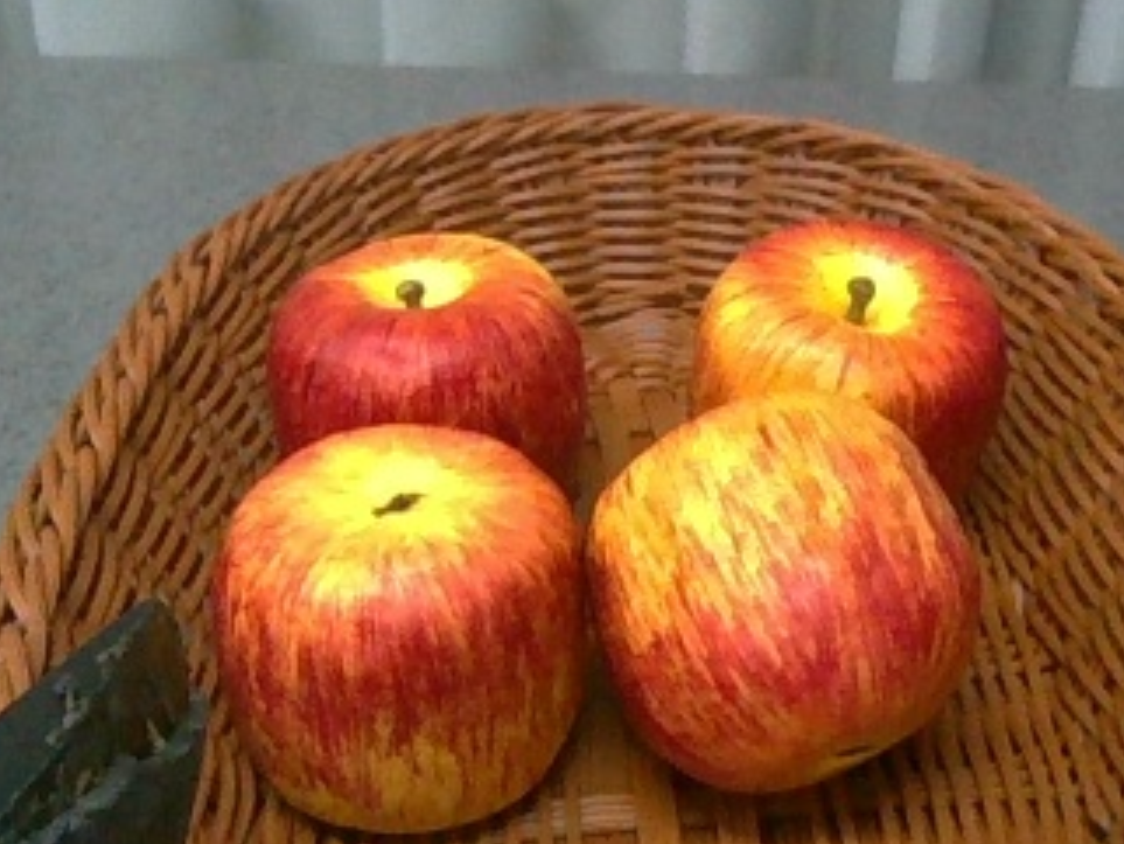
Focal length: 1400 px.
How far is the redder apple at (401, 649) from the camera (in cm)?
24.7
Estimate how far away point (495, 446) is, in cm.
26.2
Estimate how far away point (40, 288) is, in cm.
45.6
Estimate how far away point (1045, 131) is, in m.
0.597
